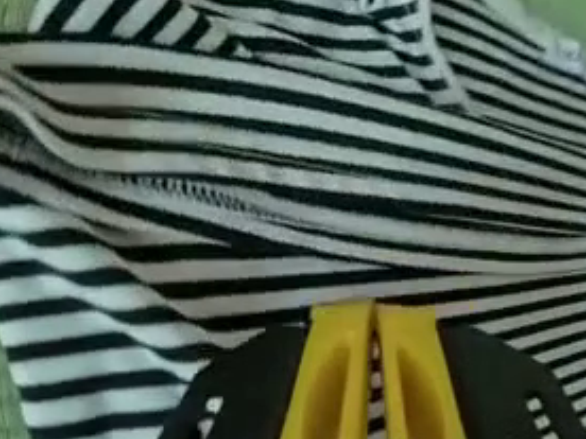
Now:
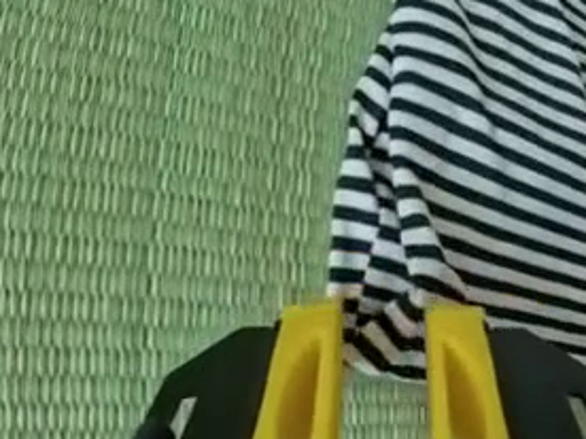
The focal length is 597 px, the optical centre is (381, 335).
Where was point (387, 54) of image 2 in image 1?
out of view
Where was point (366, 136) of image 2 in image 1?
out of view
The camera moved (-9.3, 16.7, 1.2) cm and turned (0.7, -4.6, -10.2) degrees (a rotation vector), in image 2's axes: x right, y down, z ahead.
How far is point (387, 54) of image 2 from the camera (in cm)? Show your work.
Match in image 1: out of view, so can't triangulate
Depth by eye: about 24.9 cm
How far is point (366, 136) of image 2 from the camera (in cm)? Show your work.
Match in image 1: out of view, so can't triangulate
Depth by eye: about 24.5 cm
